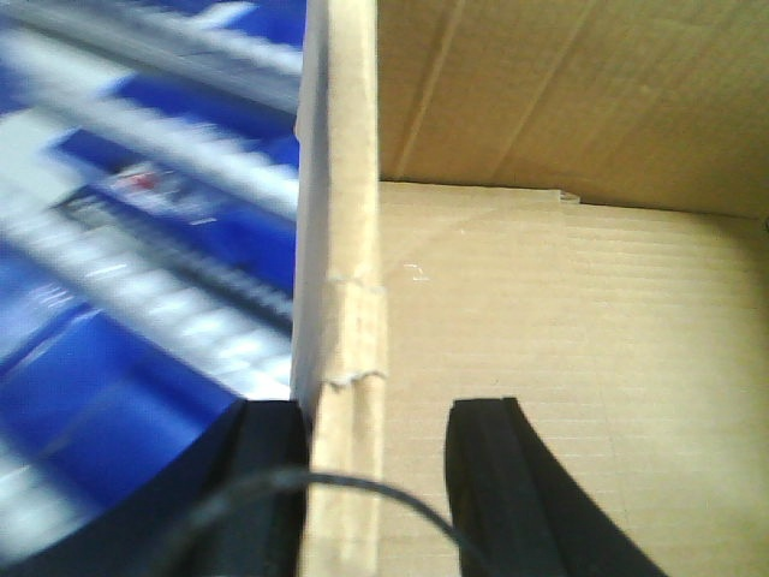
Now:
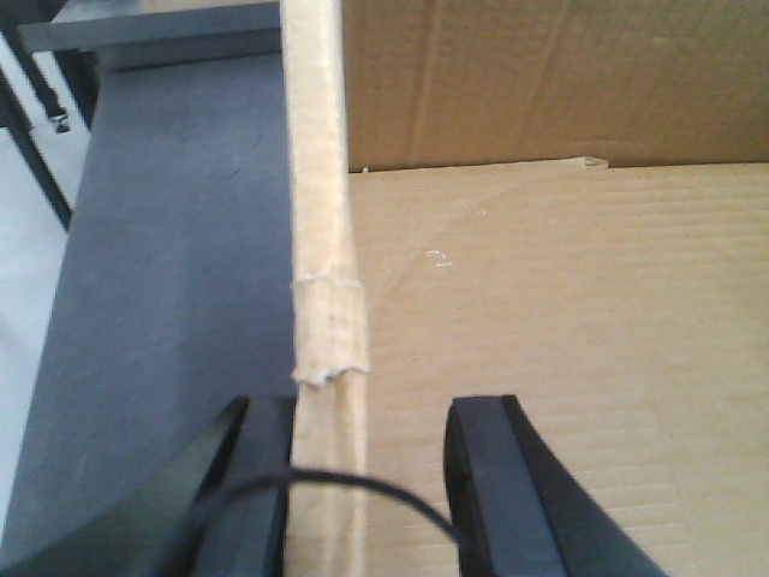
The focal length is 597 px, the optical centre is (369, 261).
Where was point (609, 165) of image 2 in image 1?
[581, 201]
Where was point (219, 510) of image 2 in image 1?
on the gripper
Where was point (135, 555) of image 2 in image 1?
on the gripper
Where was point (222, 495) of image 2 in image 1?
on the gripper
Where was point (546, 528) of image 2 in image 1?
on the gripper
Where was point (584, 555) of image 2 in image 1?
on the gripper
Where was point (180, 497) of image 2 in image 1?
on the gripper
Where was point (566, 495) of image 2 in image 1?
on the gripper
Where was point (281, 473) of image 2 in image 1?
on the gripper
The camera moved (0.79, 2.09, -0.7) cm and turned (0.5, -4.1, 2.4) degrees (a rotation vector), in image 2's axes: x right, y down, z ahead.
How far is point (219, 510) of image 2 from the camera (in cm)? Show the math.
Match in image 1: it moves with the camera, so can't triangulate
Depth by eye ≈ 7.8 cm
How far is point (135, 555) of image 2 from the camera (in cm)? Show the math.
Match in image 1: it moves with the camera, so can't triangulate
Depth by eye ≈ 6.4 cm
